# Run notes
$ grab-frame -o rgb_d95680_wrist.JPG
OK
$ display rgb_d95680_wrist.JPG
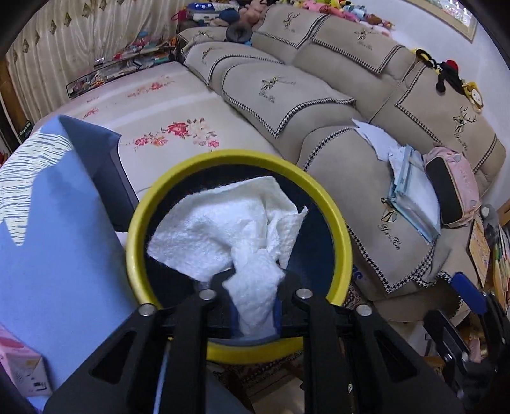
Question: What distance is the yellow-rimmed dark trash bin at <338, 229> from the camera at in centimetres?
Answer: 21.6

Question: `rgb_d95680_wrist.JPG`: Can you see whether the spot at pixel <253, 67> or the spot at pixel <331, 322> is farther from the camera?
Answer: spot at pixel <253, 67>

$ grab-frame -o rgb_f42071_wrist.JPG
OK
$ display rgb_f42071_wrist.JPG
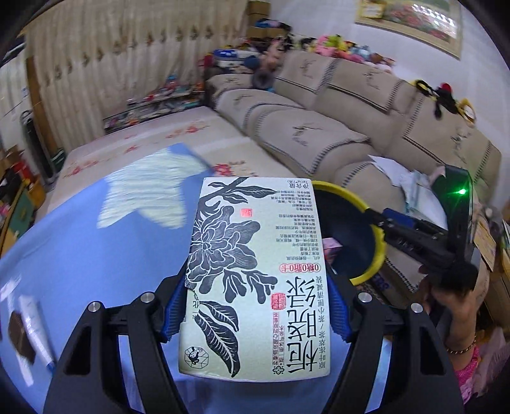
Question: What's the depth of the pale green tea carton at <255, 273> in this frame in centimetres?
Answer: 8.8

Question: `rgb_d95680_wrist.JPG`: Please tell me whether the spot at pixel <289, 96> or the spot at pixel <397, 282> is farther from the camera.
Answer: spot at pixel <289, 96>

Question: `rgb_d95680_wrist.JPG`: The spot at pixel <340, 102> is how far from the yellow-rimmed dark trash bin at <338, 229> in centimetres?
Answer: 91.2

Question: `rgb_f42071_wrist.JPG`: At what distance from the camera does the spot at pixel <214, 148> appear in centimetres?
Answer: 138.6

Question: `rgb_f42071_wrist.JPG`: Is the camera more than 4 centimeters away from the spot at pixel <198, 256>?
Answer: yes

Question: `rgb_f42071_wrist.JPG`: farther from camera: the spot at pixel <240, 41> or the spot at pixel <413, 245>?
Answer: spot at pixel <240, 41>

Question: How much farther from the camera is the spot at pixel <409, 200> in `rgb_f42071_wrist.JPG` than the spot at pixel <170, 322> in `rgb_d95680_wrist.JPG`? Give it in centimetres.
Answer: 55.8

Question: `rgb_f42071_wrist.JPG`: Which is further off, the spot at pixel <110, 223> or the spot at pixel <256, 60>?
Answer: spot at pixel <256, 60>

